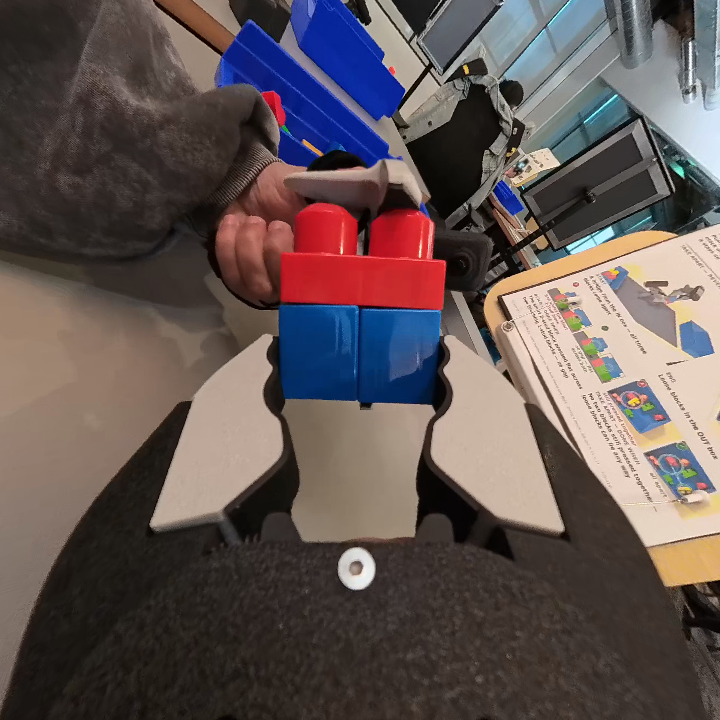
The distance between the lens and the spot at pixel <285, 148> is 0.293 m.
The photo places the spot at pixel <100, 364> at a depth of 0.191 m.
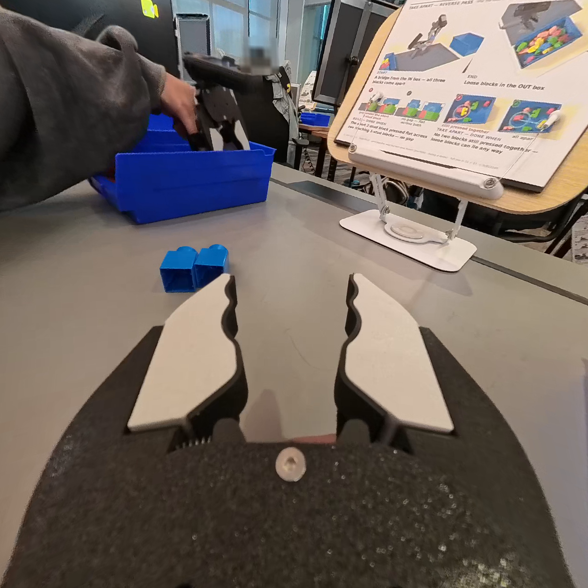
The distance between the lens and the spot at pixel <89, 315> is 0.233 m.
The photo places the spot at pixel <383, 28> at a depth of 0.384 m.
